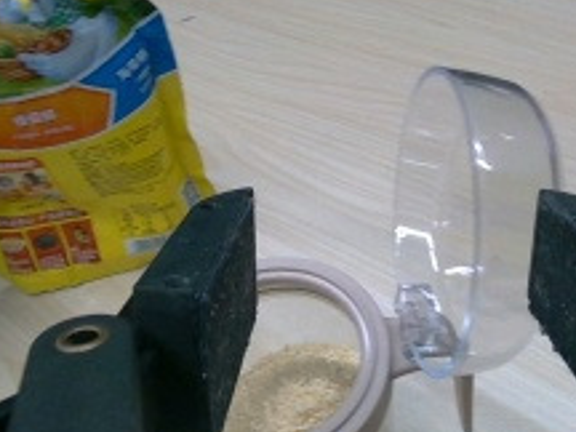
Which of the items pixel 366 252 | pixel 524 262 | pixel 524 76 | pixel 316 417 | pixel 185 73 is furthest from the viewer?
pixel 185 73

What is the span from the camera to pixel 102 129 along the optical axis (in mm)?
281

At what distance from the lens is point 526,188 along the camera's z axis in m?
0.10

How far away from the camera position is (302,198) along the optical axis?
37.4 cm

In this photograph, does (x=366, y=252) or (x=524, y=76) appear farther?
(x=524, y=76)

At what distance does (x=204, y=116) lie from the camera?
0.45 m

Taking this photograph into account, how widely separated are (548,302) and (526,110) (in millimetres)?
52

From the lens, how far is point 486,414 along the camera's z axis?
260mm

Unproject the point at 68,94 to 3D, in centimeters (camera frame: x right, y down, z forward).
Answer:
(-9.6, -5.4, 26.5)

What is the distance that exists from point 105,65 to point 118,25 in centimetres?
1.9

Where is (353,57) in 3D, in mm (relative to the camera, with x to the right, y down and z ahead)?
(56, -135, 485)

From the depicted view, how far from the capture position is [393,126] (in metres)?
0.41

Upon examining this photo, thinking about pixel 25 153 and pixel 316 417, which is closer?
pixel 316 417

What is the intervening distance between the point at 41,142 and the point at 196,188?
8.7 cm

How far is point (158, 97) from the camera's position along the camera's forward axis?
0.29 m

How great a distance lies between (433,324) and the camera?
0.17m

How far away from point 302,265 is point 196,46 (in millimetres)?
373
